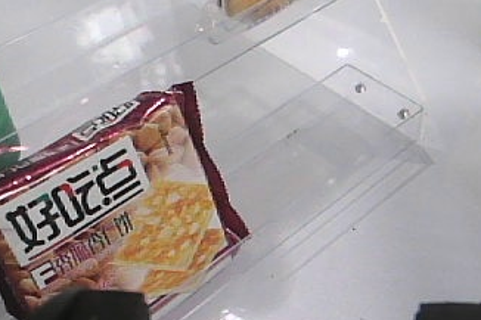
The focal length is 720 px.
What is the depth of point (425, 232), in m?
0.497
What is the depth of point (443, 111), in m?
0.582
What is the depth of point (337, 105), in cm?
59.0
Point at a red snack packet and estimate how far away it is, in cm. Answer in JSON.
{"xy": [120, 207], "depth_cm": 39.2}
